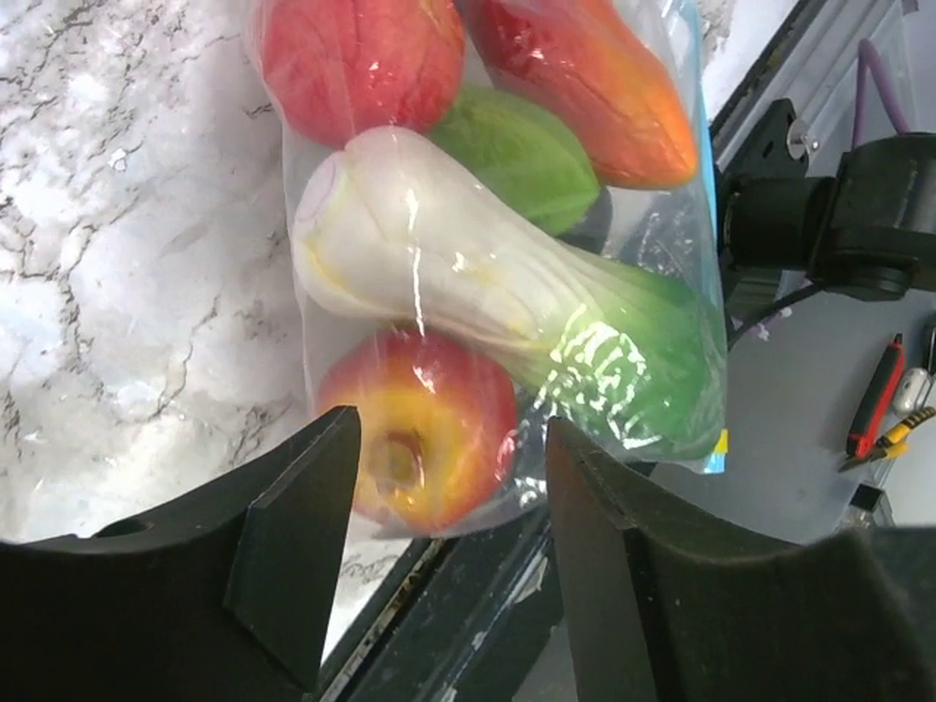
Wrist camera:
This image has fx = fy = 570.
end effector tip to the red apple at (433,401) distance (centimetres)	3.6
